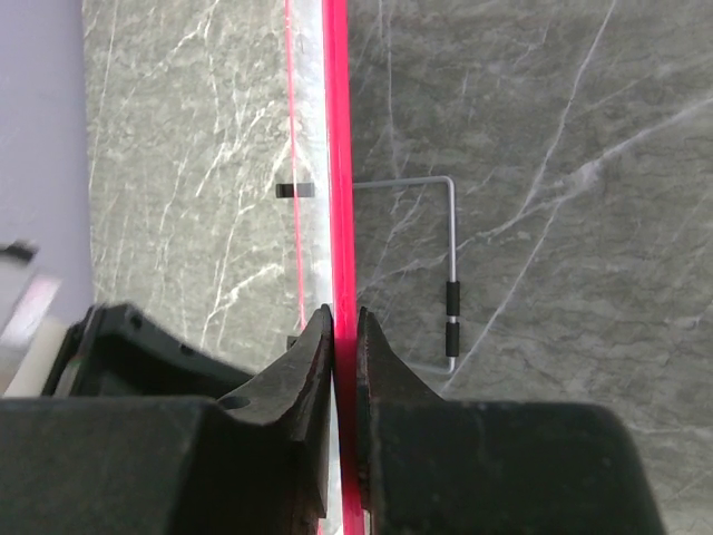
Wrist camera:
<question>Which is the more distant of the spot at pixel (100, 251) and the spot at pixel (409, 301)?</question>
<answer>spot at pixel (100, 251)</answer>
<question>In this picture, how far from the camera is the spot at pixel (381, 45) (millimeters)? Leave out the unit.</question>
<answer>349</answer>
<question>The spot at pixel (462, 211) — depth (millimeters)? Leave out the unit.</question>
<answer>325</answer>
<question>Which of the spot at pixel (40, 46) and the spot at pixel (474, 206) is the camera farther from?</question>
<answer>spot at pixel (40, 46)</answer>
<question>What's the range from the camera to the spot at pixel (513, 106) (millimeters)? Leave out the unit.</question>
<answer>294</answer>
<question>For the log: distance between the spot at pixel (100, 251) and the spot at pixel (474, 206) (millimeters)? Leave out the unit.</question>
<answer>644</answer>
